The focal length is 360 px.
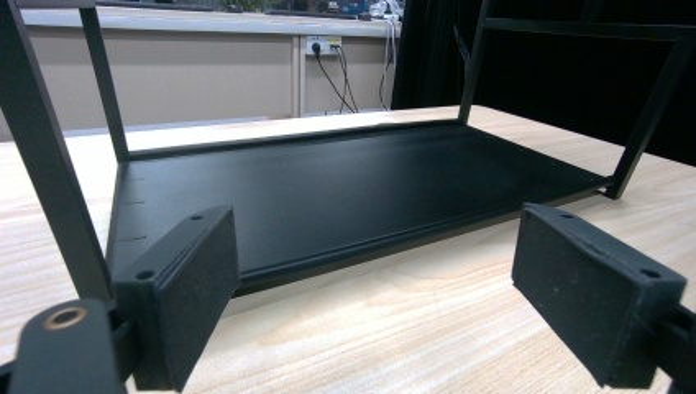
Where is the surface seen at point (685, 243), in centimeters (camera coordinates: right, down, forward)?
(22.0, 3.0, 23.1)

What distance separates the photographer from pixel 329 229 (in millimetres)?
201

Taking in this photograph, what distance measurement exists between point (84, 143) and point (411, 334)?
1.141 feet

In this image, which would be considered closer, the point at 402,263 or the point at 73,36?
the point at 402,263

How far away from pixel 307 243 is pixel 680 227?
26.4cm

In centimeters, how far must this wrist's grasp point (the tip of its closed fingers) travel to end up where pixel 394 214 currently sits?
10.8

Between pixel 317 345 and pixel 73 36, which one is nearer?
pixel 317 345

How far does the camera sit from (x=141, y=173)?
0.829ft

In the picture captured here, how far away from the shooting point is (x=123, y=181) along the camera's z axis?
24.0 cm

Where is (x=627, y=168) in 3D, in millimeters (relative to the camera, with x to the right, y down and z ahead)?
(209, -22, 263)

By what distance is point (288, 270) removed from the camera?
164mm

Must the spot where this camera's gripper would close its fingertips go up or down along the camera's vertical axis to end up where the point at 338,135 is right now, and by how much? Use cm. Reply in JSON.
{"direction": "up", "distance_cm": 6.7}

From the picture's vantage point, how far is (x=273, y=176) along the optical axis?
257 mm

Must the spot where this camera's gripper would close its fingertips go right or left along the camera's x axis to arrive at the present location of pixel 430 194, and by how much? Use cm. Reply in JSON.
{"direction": "right", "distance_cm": 4.8}

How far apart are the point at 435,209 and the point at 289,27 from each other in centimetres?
129.9

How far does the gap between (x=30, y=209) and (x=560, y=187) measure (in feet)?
1.228

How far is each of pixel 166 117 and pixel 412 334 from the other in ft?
4.354

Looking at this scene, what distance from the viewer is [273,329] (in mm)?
150

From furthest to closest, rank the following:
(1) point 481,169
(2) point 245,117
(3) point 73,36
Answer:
(2) point 245,117
(3) point 73,36
(1) point 481,169

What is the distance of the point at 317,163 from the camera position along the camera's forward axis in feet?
0.933

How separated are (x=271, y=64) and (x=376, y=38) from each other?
50.6 cm

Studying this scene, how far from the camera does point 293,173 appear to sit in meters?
0.264

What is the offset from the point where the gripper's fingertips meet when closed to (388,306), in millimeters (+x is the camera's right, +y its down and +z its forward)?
(9, 43, 51)

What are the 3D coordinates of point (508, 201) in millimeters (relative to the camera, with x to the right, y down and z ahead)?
(113, 3, 250)

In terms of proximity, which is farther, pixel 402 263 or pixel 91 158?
pixel 91 158

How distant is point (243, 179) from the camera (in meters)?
0.251

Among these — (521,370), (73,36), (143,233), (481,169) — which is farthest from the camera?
(73,36)
